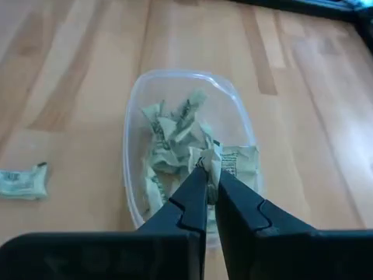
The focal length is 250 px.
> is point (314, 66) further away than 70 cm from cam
Nope.
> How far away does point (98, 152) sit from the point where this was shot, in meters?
~0.220 m.
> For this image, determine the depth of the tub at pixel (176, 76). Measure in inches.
~8.9 in.
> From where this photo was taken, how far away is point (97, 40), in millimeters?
~301 mm.
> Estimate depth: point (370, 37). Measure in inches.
~15.6 in.
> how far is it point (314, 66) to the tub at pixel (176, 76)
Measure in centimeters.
~22.5 cm.
